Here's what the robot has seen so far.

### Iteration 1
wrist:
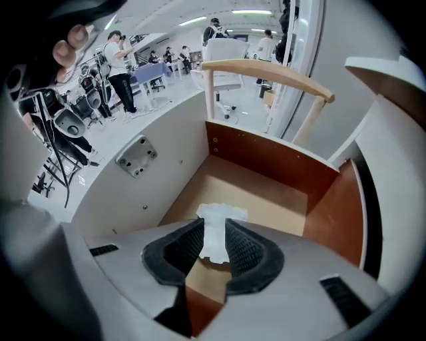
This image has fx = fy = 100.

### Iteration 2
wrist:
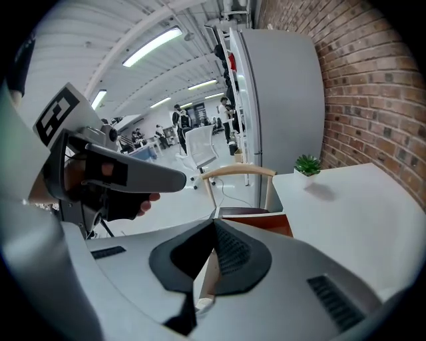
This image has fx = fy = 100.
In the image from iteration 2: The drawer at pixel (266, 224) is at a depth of 36.7 cm.
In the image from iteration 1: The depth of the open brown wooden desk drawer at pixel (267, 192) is 20.0 cm.
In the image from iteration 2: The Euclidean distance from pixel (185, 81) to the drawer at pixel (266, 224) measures 451.7 cm.
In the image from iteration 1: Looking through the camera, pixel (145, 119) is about 137.0 cm away.
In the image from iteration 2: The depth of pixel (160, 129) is 383.5 cm.
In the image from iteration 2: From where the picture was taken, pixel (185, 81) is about 292.4 cm away.
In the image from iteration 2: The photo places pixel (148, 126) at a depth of 399.0 cm.
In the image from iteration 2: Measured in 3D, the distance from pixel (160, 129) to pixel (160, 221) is 398.7 cm.
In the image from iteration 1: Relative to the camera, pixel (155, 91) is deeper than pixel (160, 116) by 217.6 cm.
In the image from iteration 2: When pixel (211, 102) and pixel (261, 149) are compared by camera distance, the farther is pixel (211, 102).
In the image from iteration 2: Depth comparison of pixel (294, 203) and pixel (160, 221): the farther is pixel (160, 221).
